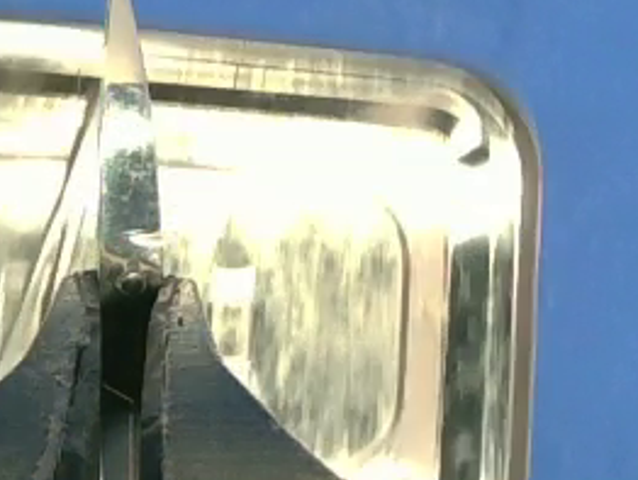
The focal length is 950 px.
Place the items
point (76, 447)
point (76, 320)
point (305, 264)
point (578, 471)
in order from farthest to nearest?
1. point (578, 471)
2. point (305, 264)
3. point (76, 320)
4. point (76, 447)

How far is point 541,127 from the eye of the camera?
31.2 cm

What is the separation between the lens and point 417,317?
29.9 cm

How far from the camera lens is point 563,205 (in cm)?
31.7

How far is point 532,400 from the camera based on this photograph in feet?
1.034

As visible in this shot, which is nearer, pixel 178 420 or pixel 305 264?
pixel 178 420

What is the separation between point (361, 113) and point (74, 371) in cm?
19.6

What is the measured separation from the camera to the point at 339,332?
0.290 m

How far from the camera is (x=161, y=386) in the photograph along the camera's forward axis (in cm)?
10.0

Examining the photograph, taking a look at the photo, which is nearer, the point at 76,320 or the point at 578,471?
the point at 76,320

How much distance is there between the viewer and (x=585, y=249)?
1.054ft

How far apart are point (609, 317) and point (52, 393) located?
0.850ft

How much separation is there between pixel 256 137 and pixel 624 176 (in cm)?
12.7

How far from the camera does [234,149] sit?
10.80 inches

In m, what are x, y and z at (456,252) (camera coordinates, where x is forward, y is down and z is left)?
(0.303, 0.003, -0.041)

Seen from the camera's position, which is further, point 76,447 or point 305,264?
point 305,264

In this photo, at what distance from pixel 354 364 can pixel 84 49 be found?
0.400 ft

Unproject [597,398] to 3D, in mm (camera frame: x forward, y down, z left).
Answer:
(326, 50, -88)

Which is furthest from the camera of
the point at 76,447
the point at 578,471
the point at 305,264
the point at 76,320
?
the point at 578,471

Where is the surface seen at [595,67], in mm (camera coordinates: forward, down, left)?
(319, -57, -89)

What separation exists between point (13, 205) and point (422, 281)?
4.93 inches

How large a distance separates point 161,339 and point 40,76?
0.158m

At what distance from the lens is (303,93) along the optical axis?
28.1 centimetres
